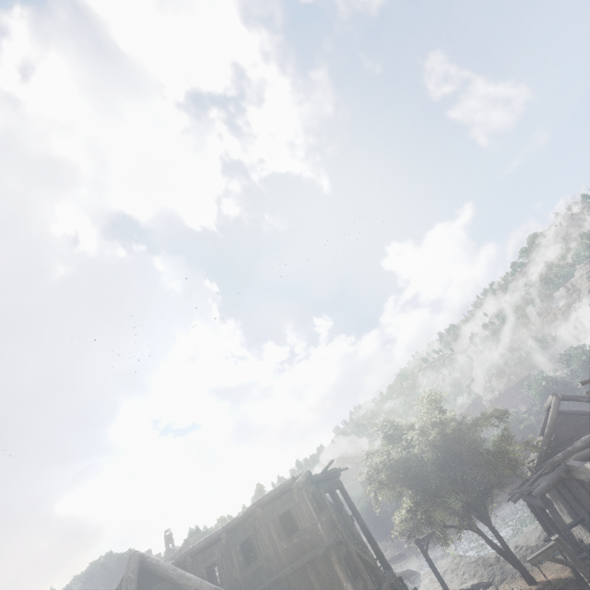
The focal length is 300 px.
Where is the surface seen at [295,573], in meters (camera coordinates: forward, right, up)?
(12.88, 0.02, -12.17)

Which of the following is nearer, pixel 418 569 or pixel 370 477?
pixel 370 477

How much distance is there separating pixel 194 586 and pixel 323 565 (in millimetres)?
5715

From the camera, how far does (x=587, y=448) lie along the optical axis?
18.2m

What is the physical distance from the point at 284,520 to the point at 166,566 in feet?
22.9

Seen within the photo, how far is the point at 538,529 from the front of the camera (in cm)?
2534

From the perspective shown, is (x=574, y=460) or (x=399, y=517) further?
(x=399, y=517)

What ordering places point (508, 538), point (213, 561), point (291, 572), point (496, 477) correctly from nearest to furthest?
point (291, 572) → point (213, 561) → point (496, 477) → point (508, 538)

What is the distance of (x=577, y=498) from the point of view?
17.2 meters

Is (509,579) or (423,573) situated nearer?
(509,579)

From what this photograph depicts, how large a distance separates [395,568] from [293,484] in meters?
47.3

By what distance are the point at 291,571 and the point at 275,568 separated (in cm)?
103

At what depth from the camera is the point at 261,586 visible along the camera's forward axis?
13.1m

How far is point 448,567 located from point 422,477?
1504 cm

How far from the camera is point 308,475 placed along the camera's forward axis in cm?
1599

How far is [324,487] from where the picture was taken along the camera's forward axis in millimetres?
16406

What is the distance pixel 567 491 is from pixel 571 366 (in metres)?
54.3

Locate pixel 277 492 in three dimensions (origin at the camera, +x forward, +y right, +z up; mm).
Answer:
(14547, -841, -9751)

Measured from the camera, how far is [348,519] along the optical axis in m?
16.7

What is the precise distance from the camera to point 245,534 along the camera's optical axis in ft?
46.9

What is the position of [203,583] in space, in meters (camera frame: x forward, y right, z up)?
(9.81, -3.05, -9.58)

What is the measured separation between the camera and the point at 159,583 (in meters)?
10.5

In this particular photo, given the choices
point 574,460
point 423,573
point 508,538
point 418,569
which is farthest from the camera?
point 418,569
